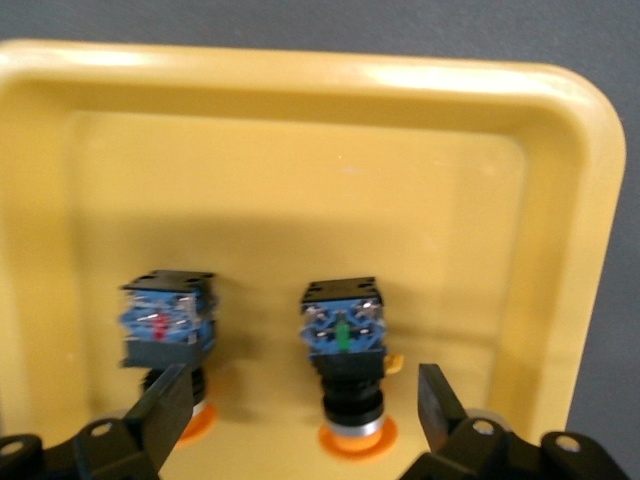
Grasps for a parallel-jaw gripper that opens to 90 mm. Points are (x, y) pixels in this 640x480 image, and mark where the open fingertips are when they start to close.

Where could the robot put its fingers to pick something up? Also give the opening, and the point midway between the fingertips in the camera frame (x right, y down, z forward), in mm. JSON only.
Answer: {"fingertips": [[113, 305], [251, 309]], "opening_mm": 71, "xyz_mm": [-70, 33, 192]}

